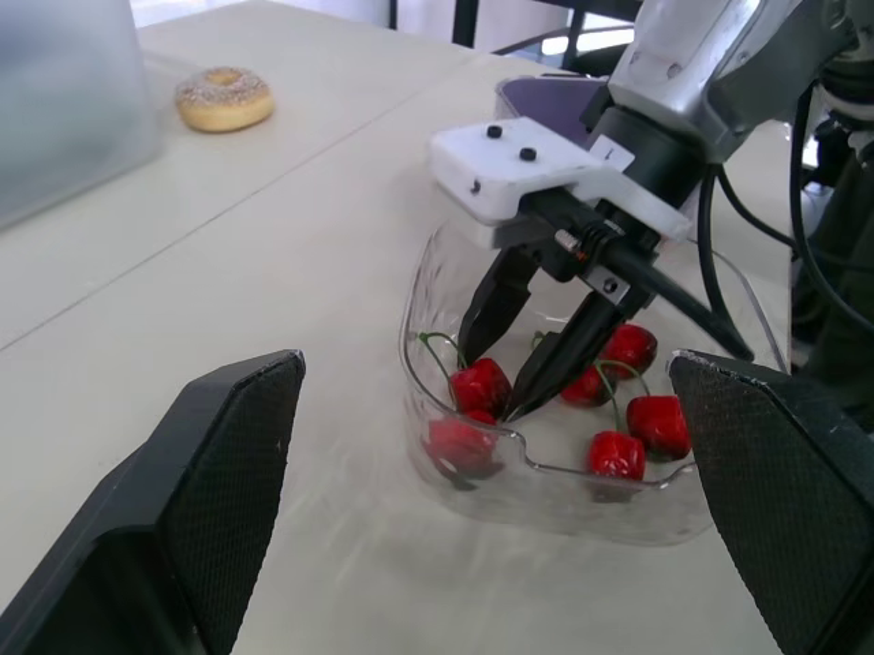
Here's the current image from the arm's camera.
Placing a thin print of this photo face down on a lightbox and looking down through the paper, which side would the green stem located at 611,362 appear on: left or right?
left
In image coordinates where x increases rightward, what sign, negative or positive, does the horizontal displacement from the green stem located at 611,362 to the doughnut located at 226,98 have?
negative
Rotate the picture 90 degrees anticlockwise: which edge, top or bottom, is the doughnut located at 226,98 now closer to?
bottom
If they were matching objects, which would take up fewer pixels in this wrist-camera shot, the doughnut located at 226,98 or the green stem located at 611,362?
the doughnut
